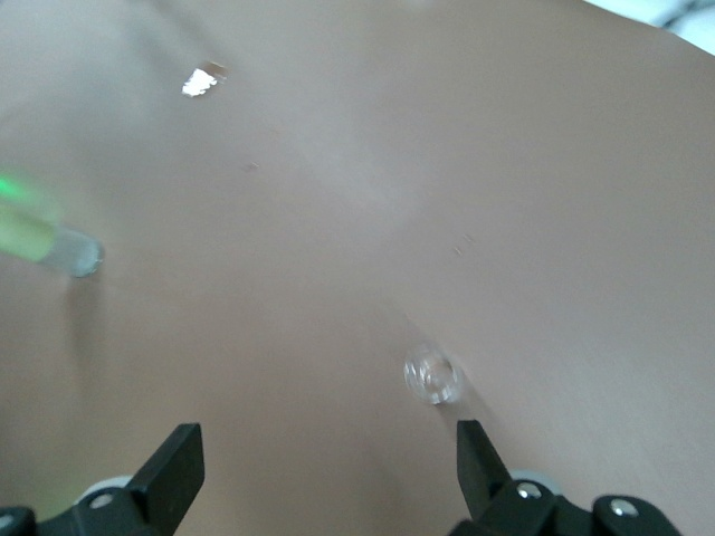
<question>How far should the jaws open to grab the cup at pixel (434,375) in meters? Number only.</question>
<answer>0.069</answer>
